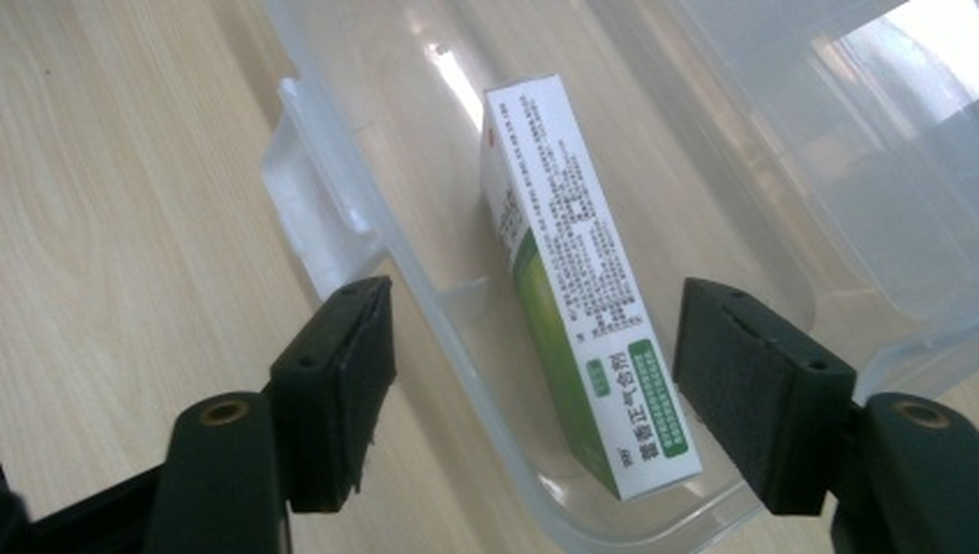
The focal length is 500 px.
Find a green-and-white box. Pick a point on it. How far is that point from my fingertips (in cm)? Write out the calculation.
Where the fingertips would meet: pixel (528, 306), depth ≈ 11.2 cm
Green-and-white box: pixel (619, 414), depth ≈ 15.1 cm
Ahead = object depth − fingertip depth = 15.1 − 11.2 = 3.9 cm
Right of the fingertips ≈ 3.1 cm
Down from the fingertips ≈ 3.5 cm
Distance = √(ahead² + right² + down²) = √(3.9² + 3.1² + 3.5²) = 6.1 cm
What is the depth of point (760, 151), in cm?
27.9
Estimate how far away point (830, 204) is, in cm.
27.4
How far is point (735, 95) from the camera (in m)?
0.285
